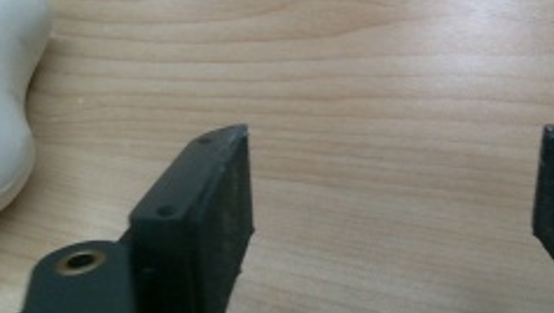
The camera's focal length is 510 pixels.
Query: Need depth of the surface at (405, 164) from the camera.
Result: From the viewpoint of this photo, the surface at (405, 164) is 5.6 in away.
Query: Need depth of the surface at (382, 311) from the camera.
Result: From the viewpoint of this photo, the surface at (382, 311) is 4.6 in away.
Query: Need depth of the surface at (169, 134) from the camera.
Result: From the viewpoint of this photo, the surface at (169, 134) is 6.2 in away.
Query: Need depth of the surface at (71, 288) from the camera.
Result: From the viewpoint of this photo, the surface at (71, 288) is 2.6 in away.
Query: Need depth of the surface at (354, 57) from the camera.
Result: From the viewpoint of this photo, the surface at (354, 57) is 6.7 in away.
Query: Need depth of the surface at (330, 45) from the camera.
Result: From the viewpoint of this photo, the surface at (330, 45) is 6.9 in away.
